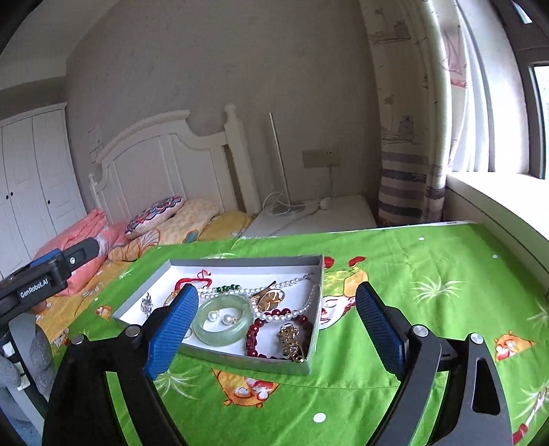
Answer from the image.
Looking at the grey-rimmed white tray seen at column 278, row 364 and the green cartoon-print cloth seen at column 436, row 285, what sits nearer the lens is the grey-rimmed white tray.
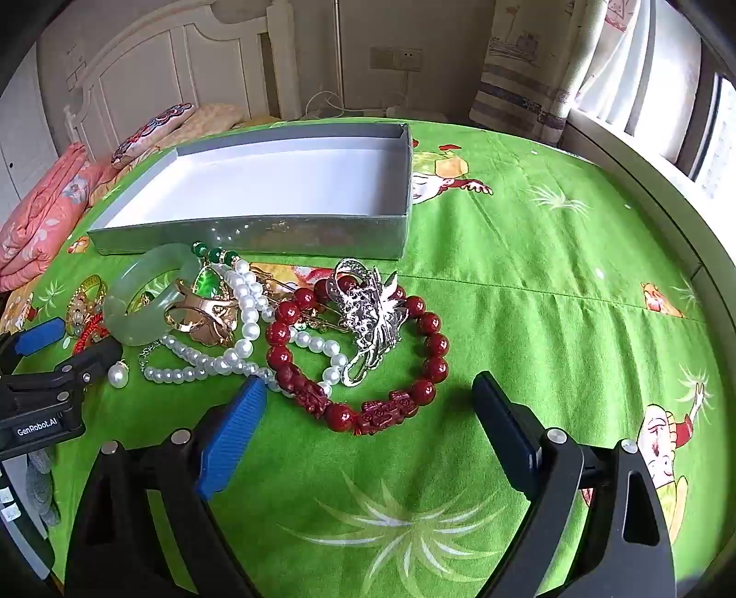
Looking at the spot at column 241, row 200 and the silver brooch seen at column 368, row 313, what sits nearer the lens is the silver brooch seen at column 368, row 313.
